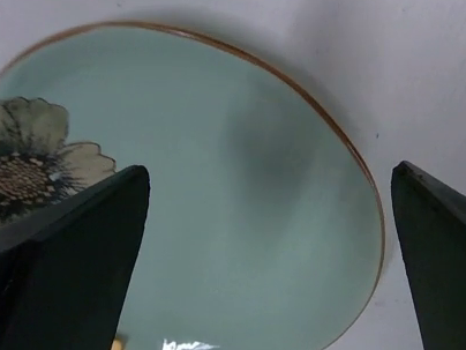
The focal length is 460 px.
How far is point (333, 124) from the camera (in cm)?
18.6
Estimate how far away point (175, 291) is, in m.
0.260
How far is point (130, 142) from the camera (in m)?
0.218
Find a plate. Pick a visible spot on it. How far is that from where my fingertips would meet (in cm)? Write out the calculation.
Where the fingertips would meet: pixel (268, 174), depth ≈ 14.9 cm
Plate: pixel (261, 259), depth ≈ 24.1 cm
Ahead = object depth - fingertip depth = 24.1 - 14.9 = 9.2 cm
Right of the fingertips ≈ -0.7 cm
Down from the fingertips ≈ 5.7 cm
Straight-line distance = √(ahead² + right² + down²) = √(9.2² + (-0.7)² + 5.7²) = 10.8 cm
